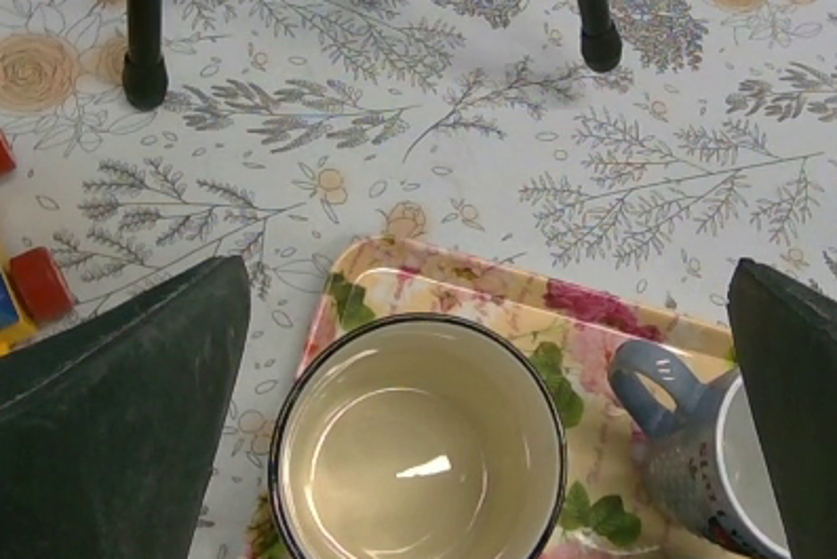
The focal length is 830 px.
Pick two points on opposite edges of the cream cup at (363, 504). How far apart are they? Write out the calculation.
Real size ≈ 8.1 cm
Endpoints: (270, 476), (536, 556)
Apparent size = √((536 − 270)² + (556 − 476)²) = 278 px
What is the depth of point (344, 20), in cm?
40.0
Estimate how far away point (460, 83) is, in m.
0.402
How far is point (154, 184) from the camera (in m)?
0.350
